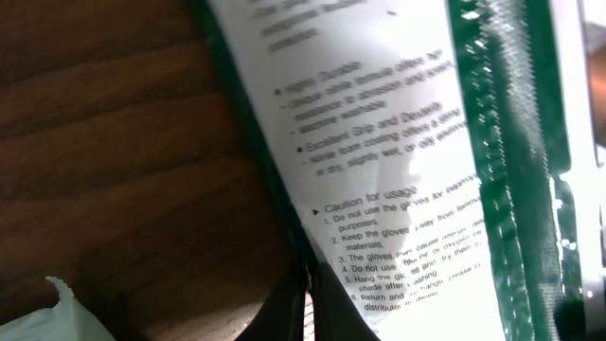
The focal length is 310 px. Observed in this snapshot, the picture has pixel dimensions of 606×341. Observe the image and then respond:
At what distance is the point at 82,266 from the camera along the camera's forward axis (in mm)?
80

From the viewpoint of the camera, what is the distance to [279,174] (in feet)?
0.294

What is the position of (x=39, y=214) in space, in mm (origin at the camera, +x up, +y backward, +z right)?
(-11, -76, -66)

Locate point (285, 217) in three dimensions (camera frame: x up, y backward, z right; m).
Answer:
(-0.014, -0.093, -0.006)

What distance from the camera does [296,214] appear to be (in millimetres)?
93

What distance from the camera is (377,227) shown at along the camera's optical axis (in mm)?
98

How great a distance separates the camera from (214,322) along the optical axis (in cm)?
9.3

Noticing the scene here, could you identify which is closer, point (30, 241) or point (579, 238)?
point (30, 241)

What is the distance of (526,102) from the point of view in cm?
10.4

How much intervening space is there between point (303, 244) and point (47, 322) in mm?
67

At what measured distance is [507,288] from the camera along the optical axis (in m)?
0.119

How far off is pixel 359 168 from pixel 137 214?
0.208ft

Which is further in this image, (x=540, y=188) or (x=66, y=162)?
(x=540, y=188)

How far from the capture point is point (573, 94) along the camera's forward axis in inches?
4.14

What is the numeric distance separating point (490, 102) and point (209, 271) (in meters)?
0.104

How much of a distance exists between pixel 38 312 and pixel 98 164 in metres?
0.040

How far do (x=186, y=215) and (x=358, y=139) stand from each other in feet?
0.176

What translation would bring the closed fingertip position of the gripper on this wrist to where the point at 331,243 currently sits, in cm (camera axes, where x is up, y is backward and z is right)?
(1.1, -0.2, 0.9)

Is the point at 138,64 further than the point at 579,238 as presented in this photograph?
No

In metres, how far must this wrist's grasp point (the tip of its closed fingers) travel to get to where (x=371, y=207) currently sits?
0.031

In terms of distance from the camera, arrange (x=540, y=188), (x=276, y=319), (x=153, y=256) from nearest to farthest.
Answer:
1. (x=276, y=319)
2. (x=153, y=256)
3. (x=540, y=188)

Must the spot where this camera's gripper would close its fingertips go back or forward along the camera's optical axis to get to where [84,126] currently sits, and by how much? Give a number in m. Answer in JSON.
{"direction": "back", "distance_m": 0.020}

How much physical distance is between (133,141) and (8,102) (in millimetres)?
27

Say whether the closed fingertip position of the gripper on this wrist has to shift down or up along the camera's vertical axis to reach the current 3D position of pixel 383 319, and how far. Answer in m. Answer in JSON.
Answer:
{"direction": "down", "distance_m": 0.018}

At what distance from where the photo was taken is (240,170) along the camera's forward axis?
0.283 feet

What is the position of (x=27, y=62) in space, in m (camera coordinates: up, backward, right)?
(0.025, -0.070, -0.064)

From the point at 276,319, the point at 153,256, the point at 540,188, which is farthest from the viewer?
the point at 540,188
